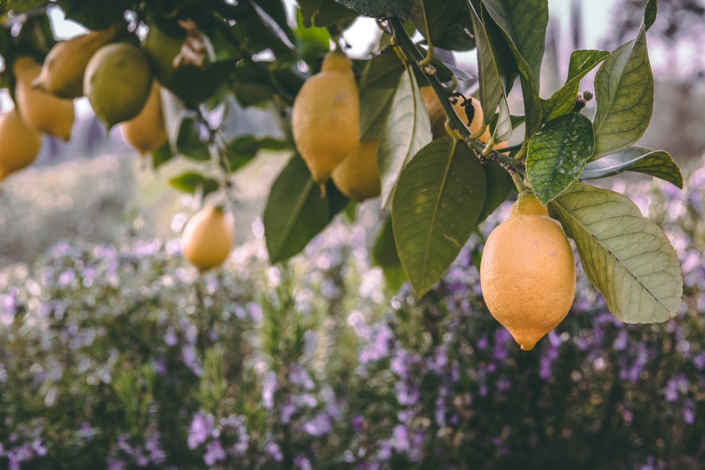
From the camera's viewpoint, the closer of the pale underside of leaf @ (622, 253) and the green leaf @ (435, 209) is the pale underside of leaf.
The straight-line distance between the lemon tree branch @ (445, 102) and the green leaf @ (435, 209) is 0.075 m.
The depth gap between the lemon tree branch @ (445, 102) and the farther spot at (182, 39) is 0.163 m.
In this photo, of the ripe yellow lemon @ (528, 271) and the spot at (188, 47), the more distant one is the spot at (188, 47).
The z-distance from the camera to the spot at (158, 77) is 0.639 m.
